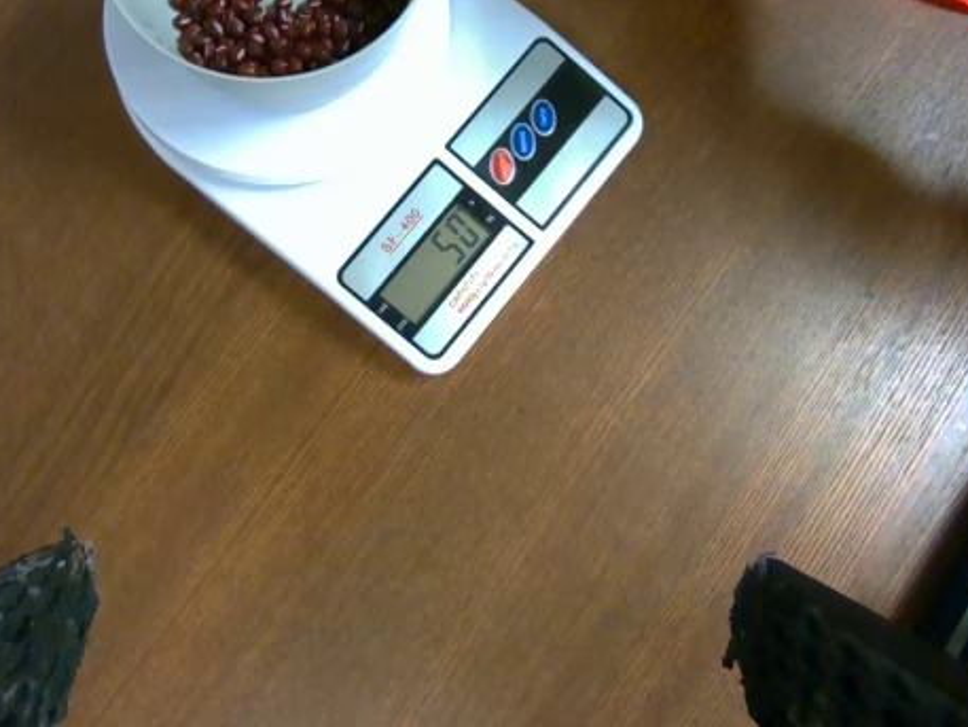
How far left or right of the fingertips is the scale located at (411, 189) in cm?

0.5 cm left

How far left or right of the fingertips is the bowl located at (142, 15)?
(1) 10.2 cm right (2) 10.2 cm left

2

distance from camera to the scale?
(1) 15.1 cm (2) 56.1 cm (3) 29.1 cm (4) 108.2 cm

3

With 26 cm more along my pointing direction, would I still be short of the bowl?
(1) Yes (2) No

2

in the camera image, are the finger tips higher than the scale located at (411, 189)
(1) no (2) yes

1

